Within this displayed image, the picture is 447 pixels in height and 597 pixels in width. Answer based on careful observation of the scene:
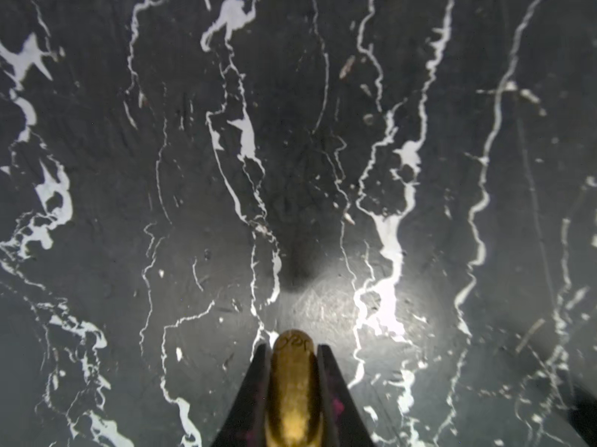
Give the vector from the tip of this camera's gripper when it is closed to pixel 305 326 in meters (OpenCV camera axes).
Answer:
(0.003, 0.000, 0.030)

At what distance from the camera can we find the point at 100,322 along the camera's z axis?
0.133 meters

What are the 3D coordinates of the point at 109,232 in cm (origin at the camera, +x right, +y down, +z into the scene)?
(-8.8, 0.4, 11.7)

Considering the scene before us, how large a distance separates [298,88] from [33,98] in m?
0.107

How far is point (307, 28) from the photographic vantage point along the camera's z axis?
3.42 inches

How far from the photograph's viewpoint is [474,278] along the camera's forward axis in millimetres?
113

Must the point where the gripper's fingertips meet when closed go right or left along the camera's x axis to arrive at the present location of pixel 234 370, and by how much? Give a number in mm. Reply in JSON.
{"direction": "left", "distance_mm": 35}

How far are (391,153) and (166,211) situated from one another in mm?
99

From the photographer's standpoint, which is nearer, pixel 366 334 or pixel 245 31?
pixel 245 31

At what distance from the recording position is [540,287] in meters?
0.113

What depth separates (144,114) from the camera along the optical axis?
0.099m

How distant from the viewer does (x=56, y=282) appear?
0.127 m

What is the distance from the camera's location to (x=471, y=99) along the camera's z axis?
3.59 inches

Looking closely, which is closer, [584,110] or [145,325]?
[584,110]

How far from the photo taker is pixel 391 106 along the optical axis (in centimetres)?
9.3

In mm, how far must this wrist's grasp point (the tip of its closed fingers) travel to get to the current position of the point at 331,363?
20

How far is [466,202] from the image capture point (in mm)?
103

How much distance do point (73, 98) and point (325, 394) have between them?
0.136m

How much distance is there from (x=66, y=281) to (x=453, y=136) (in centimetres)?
18.9

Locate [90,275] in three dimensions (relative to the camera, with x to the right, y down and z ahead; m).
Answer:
(-0.103, 0.024, 0.124)

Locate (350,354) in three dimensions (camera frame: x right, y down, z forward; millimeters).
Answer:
(27, 63, 131)

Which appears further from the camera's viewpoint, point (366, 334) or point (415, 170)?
point (366, 334)

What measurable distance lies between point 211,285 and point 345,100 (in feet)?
0.322

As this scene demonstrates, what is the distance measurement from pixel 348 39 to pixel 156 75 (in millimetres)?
73

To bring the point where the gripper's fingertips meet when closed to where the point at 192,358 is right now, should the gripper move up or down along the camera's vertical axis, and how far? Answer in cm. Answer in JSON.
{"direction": "down", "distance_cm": 2.0}
